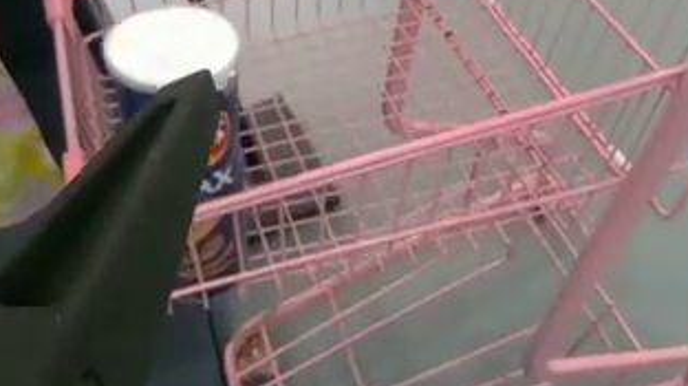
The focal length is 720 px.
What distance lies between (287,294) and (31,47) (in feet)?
1.743

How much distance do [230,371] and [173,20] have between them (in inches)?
28.07

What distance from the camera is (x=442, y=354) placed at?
1.103m

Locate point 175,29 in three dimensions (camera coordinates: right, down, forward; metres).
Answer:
(-0.090, -0.089, 0.402)

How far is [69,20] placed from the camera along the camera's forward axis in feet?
1.935

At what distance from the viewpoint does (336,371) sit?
1.096 m

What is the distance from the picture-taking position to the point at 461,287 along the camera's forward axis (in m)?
1.151

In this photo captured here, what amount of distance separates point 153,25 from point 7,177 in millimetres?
365

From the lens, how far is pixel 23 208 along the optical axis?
726 millimetres

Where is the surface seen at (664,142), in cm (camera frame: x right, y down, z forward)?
(21.4, -3.3, 46.0)

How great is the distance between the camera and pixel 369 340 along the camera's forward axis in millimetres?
1122

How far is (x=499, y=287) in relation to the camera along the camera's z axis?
1.147m

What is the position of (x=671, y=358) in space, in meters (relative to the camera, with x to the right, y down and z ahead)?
(0.372, 0.189, 0.802)

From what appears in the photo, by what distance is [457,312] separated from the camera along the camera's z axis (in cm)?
113.4

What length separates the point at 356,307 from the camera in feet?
3.726
